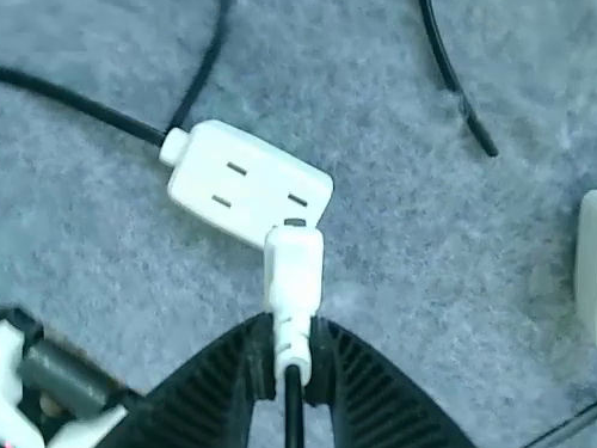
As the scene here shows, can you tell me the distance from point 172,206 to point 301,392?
0.11 meters

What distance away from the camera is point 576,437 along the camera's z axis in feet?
0.66

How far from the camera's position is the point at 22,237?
0.688 ft

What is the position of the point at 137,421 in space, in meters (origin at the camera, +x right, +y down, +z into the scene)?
(-0.027, 0.034, 0.093)

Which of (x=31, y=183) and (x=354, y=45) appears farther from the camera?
(x=31, y=183)

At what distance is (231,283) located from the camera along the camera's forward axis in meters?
0.20

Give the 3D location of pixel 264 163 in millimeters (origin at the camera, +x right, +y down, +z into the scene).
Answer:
(-11, -19, 173)

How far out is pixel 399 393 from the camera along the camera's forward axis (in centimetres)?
10.1

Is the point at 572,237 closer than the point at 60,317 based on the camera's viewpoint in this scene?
Yes

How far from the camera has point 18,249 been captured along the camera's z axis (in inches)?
8.31

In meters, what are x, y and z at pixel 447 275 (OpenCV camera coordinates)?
(0.054, 0.019, 0.192)

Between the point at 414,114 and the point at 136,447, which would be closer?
the point at 136,447

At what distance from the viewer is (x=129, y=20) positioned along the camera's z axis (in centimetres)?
18.6

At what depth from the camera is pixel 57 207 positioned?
205 mm

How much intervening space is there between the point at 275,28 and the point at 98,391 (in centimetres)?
15.0

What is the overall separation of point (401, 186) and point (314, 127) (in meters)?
0.04

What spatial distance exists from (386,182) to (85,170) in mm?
109

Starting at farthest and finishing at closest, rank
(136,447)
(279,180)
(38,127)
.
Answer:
(38,127) → (279,180) → (136,447)

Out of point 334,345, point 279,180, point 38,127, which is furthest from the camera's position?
point 38,127

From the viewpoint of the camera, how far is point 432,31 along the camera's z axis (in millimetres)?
173

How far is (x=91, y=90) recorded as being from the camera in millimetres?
193

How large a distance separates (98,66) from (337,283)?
11.3 centimetres

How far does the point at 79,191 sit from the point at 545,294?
6.83 inches
